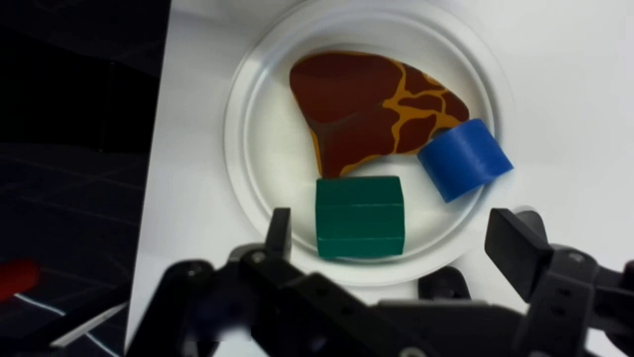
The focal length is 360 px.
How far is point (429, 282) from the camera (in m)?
0.187
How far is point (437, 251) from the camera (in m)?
0.183
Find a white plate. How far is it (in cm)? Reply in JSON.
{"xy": [236, 134], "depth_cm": 19.6}
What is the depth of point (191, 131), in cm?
20.6
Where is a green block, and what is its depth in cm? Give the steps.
Position in the image: (361, 218)
Edges: (315, 219), (404, 215)
Size in pixels = sqrt((404 - 315)**2 + (219 - 215)**2) = 89 px
True size ~ 4.0 cm
Distance = focal length * true size / size in pixels = 360 * 4.0 / 89 = 16.2 cm
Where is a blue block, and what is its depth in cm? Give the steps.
Position in the image: (465, 159)
Edges: (446, 130), (480, 186)
Size in pixels = sqrt((480 - 446)**2 + (186 - 130)**2) = 66 px
True size ~ 3.0 cm
Distance = focal length * true size / size in pixels = 360 * 3.0 / 66 = 16.4 cm
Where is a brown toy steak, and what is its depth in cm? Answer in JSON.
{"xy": [356, 94], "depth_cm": 18.6}
